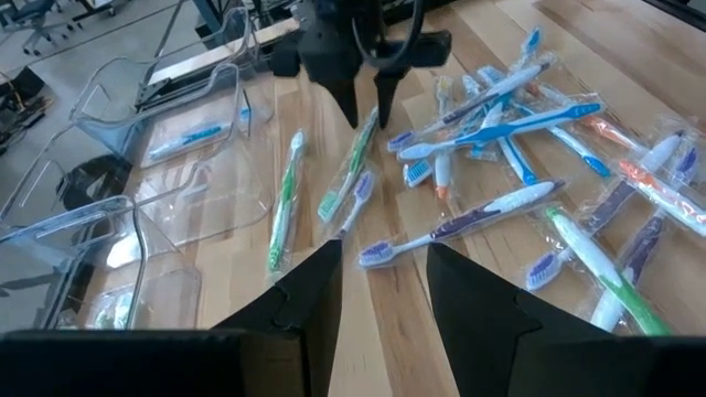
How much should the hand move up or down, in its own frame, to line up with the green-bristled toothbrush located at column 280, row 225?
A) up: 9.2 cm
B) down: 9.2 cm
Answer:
B
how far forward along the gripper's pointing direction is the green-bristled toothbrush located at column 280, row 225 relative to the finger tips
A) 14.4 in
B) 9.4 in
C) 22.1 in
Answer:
B
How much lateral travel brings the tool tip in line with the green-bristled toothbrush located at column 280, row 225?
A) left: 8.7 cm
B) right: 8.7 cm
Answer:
A
